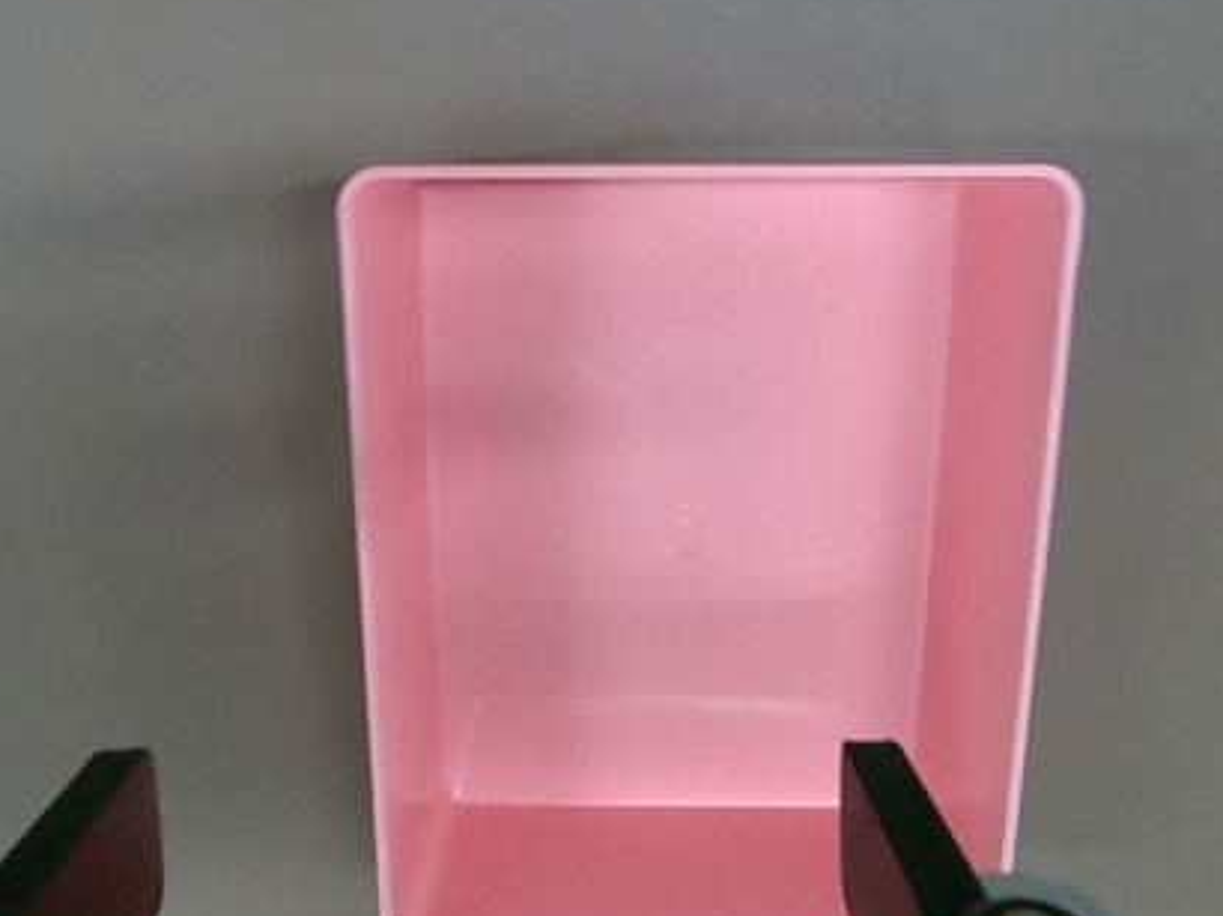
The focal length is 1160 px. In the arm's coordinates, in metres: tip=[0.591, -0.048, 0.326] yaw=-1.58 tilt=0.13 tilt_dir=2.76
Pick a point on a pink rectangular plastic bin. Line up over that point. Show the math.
Pink rectangular plastic bin: pixel (1003, 514)
Where the gripper would land: (580, 299)
Gap right in the image ≈ 0.159 m
Gap up in the image ≈ -0.069 m
Image right, in the arm's axes = (cos(yaw), sin(yaw)) = (cos(-1.58), sin(-1.58)) = (-0.009, -1.000)
Image up, in the arm's axes = (-sin(yaw), cos(yaw)) = (1.000, -0.009)
Move = gap right × image right + gap up × image up = 0.159 × (-0.009, -1.000) + (-0.069) × (1.000, -0.009) = (-0.070, -0.158) m
New position = tip + move = (0.591, -0.048) + (-0.070, -0.158) = (0.521, -0.206) m
Distance to move = √((-0.070)² + (-0.158)²) = 0.173 m
Lined up before moving (within 0.02 m)? 0.173 ≥ 0.02, so no
